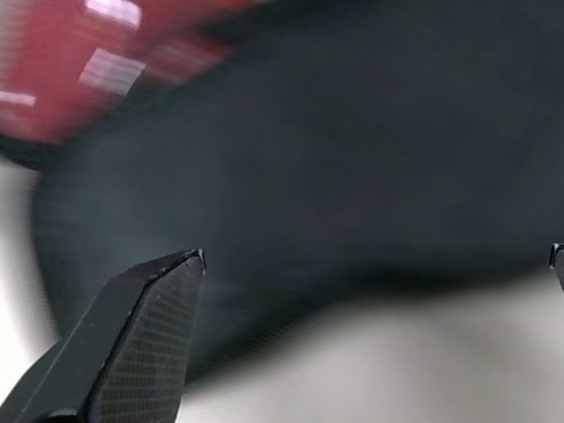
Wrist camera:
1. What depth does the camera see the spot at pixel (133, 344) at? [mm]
71 mm from the camera.
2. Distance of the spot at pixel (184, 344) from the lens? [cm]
I'd say 9.4 cm.
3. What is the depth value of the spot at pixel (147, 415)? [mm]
Roughly 76 mm.
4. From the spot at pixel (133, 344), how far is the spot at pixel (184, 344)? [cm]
My estimate is 2.4 cm.
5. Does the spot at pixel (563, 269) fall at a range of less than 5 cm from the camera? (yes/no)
No.
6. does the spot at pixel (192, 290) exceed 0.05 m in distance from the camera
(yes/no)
Yes.
